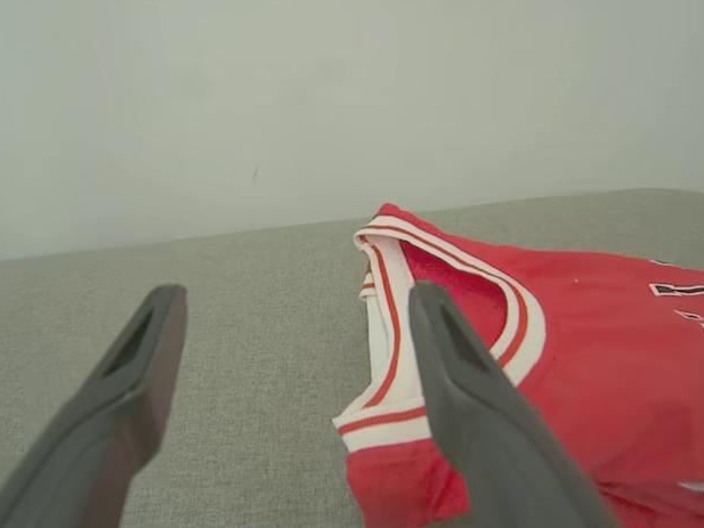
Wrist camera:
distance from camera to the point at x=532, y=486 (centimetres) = 7.4
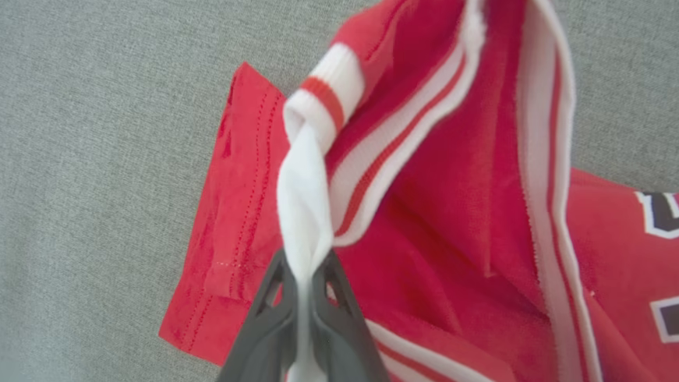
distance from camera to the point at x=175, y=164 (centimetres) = 19.2
